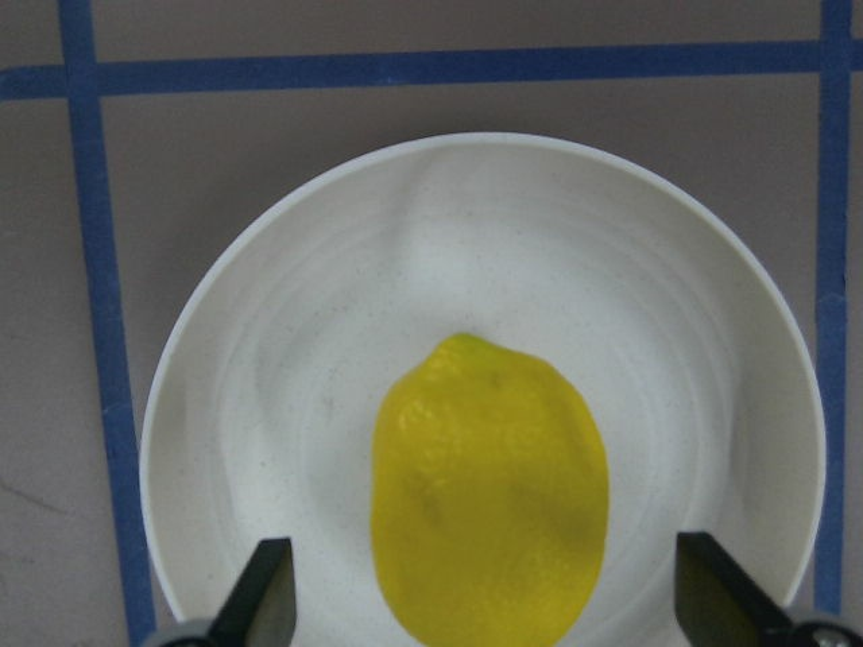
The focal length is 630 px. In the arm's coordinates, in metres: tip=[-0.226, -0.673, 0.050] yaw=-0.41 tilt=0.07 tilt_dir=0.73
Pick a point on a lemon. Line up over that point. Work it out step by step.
Lemon: at (490, 471)
Spot straight below the gripper: (480, 549)
Gap right in the image ≈ 0.001 m
Gap up in the image ≈ 0.025 m
Image right, in the arm's axes = (cos(yaw), sin(yaw)) = (cos(-0.41), sin(-0.41)) = (0.917, -0.399)
Image up, in the arm's axes = (-sin(yaw), cos(yaw)) = (0.399, 0.917)
Move = gap right × image right + gap up × image up = 0.001 × (0.917, -0.399) + 0.025 × (0.399, 0.917) = (0.011, 0.023) m
Goal = tip + move = (-0.226, -0.673) + (0.011, 0.023) = (-0.215, -0.650) m
Length of the move = √(0.011² + 0.023²) = 0.025 m
Lined up already (within 0.02 m)? 0.025 ≥ 0.02, so no
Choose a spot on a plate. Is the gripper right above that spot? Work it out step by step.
Plate: at (541, 245)
Spot straight below the gripper: (480, 549)
Gap right in the image ≈ 0.023 m
Gap up in the image ≈ 0.080 m
Image right, in the arm's axes = (cos(yaw), sin(yaw)) = (cos(-0.41), sin(-0.41)) = (0.917, -0.399)
Image up, in the arm's axes = (-sin(yaw), cos(yaw)) = (0.399, 0.917)
Move = gap right × image right + gap up × image up = 0.023 × (0.917, -0.399) + 0.080 × (0.399, 0.917) = (0.053, 0.064) m
Goal = tip + move = (-0.226, -0.673) + (0.053, 0.064) = (-0.173, -0.609) m
Length of the move = √(0.053² + 0.064²) = 0.083 m
Lined up (within 0.02 m)? 0.083 ≥ 0.02, so no
